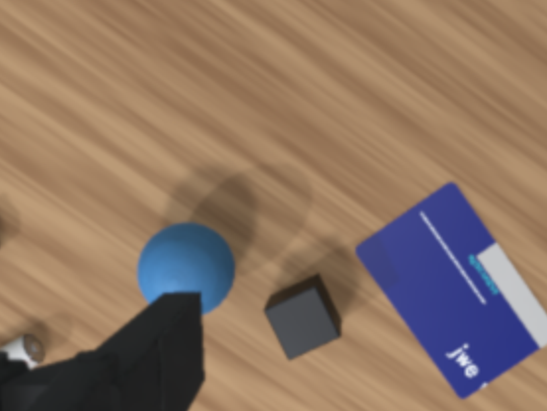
<question>Check whether the distance from the camera to the card at <457, 291> exceeds 19 inches. Return a boolean.</question>
<answer>false</answer>
<question>What's the camera depth reading for the surface at <249, 141>?</question>
<answer>12.1 inches</answer>
<question>I want to know how far the surface at <512, 137> is from the camera.</question>
<answer>11.5 inches</answer>
